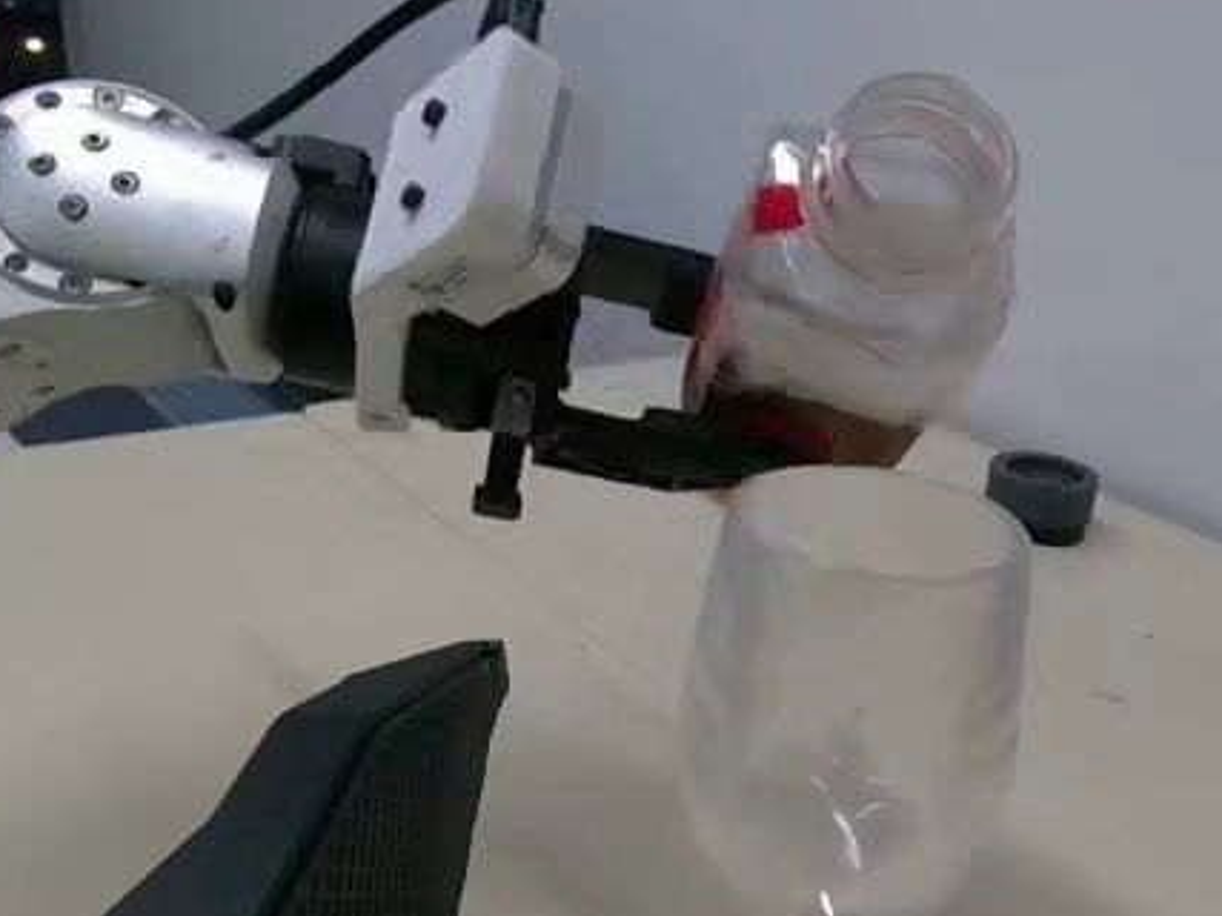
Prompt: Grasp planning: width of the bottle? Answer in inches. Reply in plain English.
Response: The true width of the bottle is 2.2 inches.

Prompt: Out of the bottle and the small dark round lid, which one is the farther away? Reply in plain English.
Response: Ranking the bottle and the small dark round lid by depth, the farther comes out as the small dark round lid.

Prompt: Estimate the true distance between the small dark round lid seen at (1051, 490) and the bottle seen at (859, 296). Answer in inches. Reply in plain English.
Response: As the crow flies, the small dark round lid seen at (1051, 490) to the bottle seen at (859, 296) is 16.5 inches.

